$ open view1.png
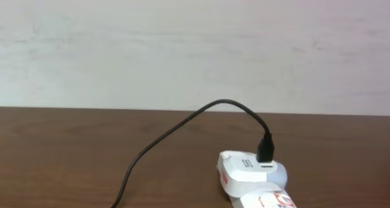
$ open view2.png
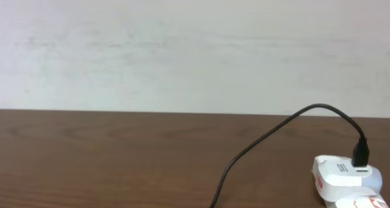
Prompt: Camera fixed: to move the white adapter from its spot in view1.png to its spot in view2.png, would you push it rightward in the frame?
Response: Yes

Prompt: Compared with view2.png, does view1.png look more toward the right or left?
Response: Right

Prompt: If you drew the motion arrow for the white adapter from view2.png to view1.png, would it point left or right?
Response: Left

